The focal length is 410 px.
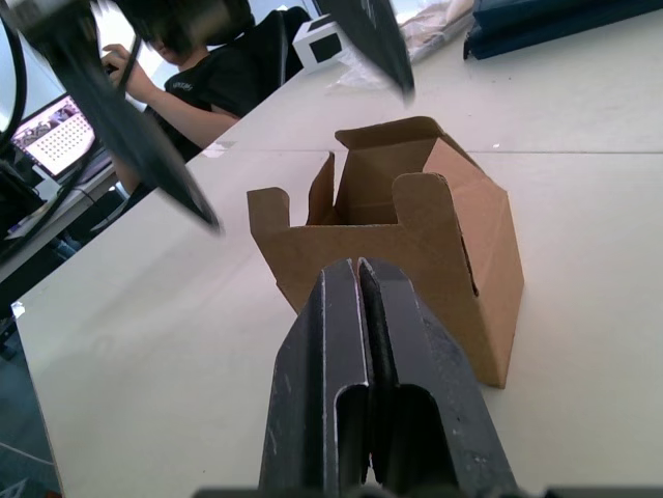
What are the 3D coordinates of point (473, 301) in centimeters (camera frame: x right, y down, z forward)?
(5.4, 2.1, 15.3)

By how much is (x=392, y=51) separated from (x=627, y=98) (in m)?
0.258

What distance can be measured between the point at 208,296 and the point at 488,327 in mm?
268

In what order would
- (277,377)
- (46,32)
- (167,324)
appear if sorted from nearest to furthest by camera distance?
1. (277,377)
2. (46,32)
3. (167,324)

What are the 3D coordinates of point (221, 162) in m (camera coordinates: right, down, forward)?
(-0.169, -0.127, 0.632)

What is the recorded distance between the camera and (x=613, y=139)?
268mm

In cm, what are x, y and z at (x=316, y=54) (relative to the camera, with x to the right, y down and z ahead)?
(-2.5, -34.9, 74.7)

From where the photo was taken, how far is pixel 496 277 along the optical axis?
0.171 metres

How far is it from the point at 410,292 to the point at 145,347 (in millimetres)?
339

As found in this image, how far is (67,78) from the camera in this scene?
0.132 metres

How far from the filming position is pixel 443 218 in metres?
0.136

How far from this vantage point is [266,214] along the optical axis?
0.182 metres

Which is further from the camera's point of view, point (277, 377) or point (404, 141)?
point (404, 141)

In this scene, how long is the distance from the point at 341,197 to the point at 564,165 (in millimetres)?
159

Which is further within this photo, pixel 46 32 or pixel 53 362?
pixel 53 362

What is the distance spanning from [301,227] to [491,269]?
0.259 feet

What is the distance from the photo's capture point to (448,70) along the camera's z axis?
0.498 m

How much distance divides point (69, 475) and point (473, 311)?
302 millimetres

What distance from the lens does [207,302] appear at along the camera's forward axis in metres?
0.360

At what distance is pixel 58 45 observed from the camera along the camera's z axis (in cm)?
13.3

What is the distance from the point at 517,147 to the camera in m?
0.314

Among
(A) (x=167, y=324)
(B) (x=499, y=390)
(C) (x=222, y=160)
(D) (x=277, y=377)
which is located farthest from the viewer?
(C) (x=222, y=160)

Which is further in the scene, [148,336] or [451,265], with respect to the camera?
[148,336]
